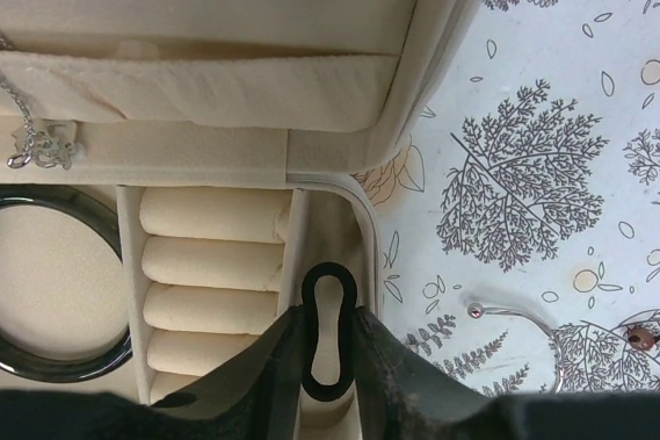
To slide the floral table cover at pixel (604, 151) to the nearest side edge of the photo, which way should it move, right or left? Answer: right
On which side of the small pink earring at pixel (645, 339), right or left as the camera sees it, should a brace go so it doesn't tip when the gripper pushes it sideways? Answer: right
Suppose a toy car drives from the small pink earring at pixel (645, 339) straight to the photo's left side. Does it have to cross the middle of the photo? Answer: yes
Sweeping your eyes across from the left edge, would the floral table cover at pixel (604, 151) be seen after or before the midpoint? Answer: after
